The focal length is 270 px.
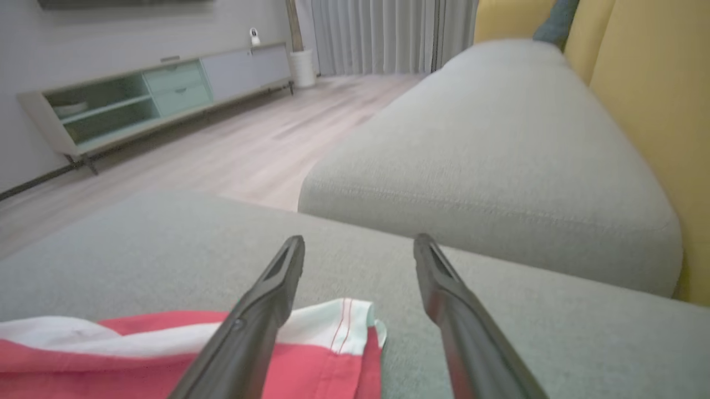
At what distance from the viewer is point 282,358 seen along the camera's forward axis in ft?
0.462

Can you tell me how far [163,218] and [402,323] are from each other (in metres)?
0.331

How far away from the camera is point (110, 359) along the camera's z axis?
13.1cm

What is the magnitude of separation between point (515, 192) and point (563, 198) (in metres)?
0.055

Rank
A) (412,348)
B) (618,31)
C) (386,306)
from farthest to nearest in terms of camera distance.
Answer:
(618,31) → (386,306) → (412,348)

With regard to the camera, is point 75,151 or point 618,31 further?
point 75,151

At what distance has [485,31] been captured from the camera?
2051mm

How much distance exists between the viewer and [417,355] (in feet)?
0.524

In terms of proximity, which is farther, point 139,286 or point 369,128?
point 369,128

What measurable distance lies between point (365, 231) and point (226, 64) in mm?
2486

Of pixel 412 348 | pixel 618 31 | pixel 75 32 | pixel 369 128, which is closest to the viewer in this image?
pixel 412 348

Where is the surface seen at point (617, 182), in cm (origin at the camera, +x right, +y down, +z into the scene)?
(34.1, -5.2, 34.3)

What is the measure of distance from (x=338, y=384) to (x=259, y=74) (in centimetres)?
287.0

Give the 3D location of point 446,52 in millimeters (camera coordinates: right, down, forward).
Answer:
(1006, -1875, 2989)

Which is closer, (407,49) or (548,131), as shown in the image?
(548,131)

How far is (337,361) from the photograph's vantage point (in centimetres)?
13.4

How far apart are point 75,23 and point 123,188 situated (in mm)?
1225

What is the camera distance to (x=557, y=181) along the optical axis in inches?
13.73

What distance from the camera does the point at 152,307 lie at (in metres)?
0.212

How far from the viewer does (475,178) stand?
0.380 metres

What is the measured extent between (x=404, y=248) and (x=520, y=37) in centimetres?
243.9

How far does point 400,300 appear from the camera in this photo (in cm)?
19.7

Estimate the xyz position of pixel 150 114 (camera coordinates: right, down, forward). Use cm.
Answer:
(-142.3, -74.4, 185.6)
